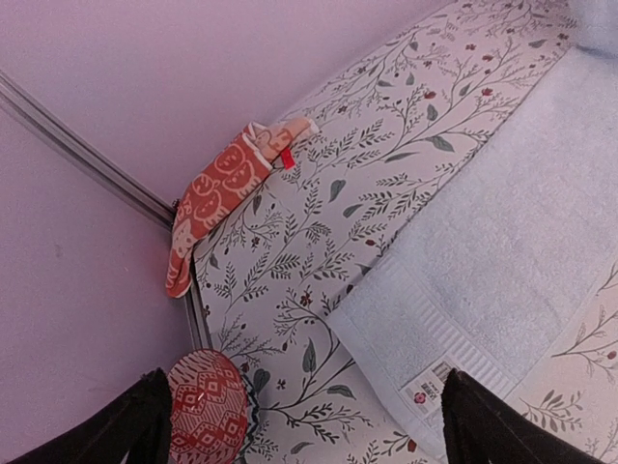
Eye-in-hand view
How far away does the spot at pixel 539,400 sit from the point where this was shot, in millimetres? Tell me briefly.
Its depth is about 173 mm.
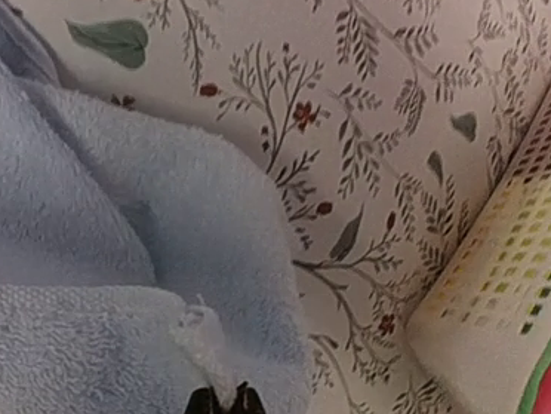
How far away does the spot at pixel 169,158 sit from the point where this was shot, in millimetres? Tell me briefly.
Its depth is about 183 mm.
